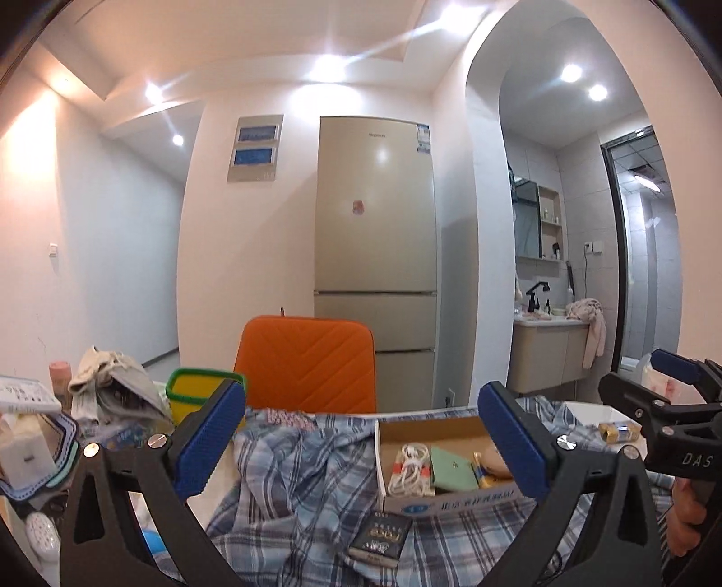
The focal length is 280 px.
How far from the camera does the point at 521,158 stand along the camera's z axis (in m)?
1.733

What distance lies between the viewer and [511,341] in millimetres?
1302

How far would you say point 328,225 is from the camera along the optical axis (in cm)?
108.7

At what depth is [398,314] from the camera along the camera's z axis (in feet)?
3.726

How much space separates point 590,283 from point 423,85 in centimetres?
193.0

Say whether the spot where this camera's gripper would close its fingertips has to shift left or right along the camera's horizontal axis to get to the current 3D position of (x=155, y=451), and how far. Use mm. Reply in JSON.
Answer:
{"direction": "left", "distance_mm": 58}

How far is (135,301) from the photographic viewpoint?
2.330 meters

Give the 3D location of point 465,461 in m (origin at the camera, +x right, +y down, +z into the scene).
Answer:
(0.150, 0.228, 0.328)

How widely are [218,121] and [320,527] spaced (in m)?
2.147

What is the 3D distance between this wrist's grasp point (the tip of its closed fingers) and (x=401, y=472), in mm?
237

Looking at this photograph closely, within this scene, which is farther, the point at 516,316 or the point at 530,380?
the point at 516,316

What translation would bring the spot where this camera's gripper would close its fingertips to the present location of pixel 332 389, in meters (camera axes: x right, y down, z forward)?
(-0.061, 0.167, 0.479)

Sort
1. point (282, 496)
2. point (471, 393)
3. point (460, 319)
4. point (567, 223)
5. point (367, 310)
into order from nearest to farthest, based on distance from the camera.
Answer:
point (282, 496) → point (367, 310) → point (471, 393) → point (460, 319) → point (567, 223)

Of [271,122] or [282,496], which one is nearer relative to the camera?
[282,496]

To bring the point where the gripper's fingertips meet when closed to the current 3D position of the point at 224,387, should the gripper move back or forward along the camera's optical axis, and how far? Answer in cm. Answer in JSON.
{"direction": "back", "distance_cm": 3.8}

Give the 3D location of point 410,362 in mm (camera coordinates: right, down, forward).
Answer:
(217, 261, 1150)

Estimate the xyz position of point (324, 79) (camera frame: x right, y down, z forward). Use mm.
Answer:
(-249, -1572, 1495)

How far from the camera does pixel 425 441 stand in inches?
16.05

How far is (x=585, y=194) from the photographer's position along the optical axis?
5.054ft

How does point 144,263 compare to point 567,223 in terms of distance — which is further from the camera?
point 144,263

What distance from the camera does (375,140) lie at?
109.0 centimetres

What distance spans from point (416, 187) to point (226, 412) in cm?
120.8

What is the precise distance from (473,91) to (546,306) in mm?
1566

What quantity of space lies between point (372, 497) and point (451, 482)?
9.8 cm

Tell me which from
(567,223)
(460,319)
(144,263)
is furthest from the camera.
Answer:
(144,263)

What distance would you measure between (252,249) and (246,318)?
40.6 centimetres

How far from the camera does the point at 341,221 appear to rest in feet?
3.583
